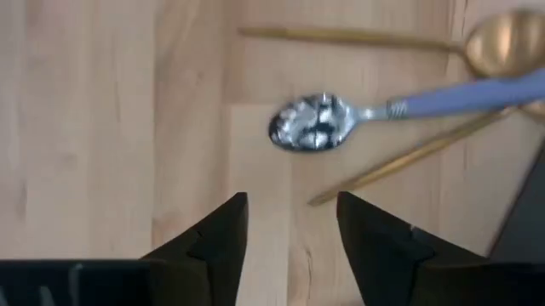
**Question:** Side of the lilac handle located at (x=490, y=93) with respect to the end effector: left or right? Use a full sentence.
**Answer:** The lateral correction needed for the lilac handle located at (x=490, y=93) is to the right.

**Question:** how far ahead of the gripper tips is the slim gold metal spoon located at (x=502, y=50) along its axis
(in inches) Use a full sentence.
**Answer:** Along the gripper's pointing direction, the slim gold metal spoon located at (x=502, y=50) lies ahead of the fingertips by 2.7in.

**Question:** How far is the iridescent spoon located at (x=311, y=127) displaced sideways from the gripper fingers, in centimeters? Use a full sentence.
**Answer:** The left-right offset of the iridescent spoon located at (x=311, y=127) with respect to the end effector is 1.4cm to the right.

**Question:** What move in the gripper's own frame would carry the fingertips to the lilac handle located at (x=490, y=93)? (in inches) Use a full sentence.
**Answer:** Using the gripper's own axes, the move from the fingertips to the lilac handle located at (x=490, y=93) is 4.7in to the right, 1.3in up and 2.6in forward.

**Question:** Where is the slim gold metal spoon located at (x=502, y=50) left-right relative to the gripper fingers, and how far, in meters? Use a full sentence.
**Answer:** The lateral offset of the slim gold metal spoon located at (x=502, y=50) from the gripper fingertips is 0.120m to the right.

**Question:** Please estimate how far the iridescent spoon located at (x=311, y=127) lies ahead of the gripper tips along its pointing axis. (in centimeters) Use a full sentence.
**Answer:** The approach-axis offset between the TCP and the iridescent spoon located at (x=311, y=127) is 6.7cm.

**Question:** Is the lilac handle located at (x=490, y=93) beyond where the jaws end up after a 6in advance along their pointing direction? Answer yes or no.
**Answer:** no

